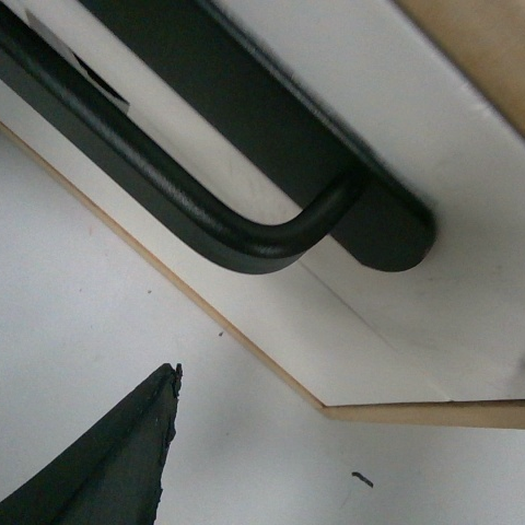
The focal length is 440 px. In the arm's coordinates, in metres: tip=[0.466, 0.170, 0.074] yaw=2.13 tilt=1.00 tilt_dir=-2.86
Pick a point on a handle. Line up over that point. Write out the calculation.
Handle: at (195, 206)
Going straight down, the gripper lands at: (199, 415)
Offset right in the picture ≈ -0.039 m
Offset up in the picture ≈ 0.020 m
Picture right, in the arm's axes = (cos(yaw), sin(yaw)) = (cos(2.13), sin(2.13)) = (-0.531, 0.848)
Picture up, in the arm's axes = (-sin(yaw), cos(yaw)) = (-0.848, -0.531)
Move = offset right × picture right + offset up × picture up = -0.039 × (-0.531, 0.848) + 0.020 × (-0.848, -0.531) = (0.004, -0.044) m
Target = tip + move = (0.466, 0.170) + (0.004, -0.044) = (0.470, 0.126) m
Length of the move = √(0.004² + (-0.044)²) = 0.044 m
Lined up before the move (within 0.02 m)? 0.044 ≥ 0.02, so no
